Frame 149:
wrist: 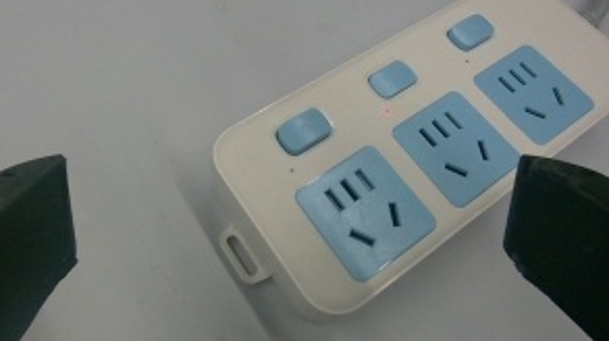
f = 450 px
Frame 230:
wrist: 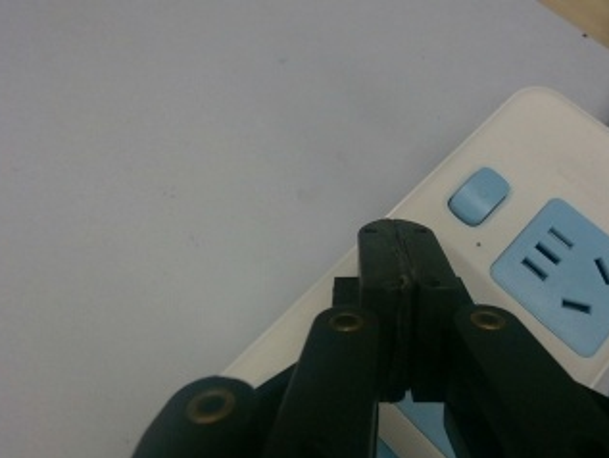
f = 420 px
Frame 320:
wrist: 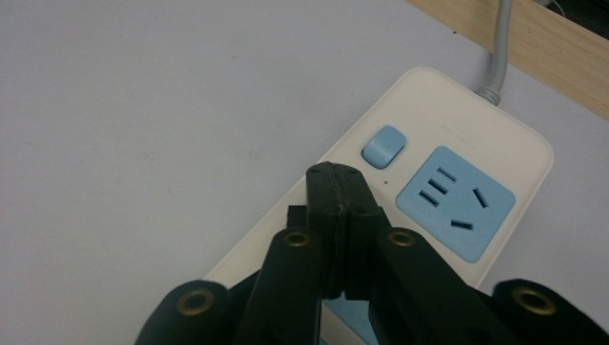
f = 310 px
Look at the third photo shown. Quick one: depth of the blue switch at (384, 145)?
approximately 12.0 cm
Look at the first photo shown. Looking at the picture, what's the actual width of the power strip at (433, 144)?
approximately 6.8 cm
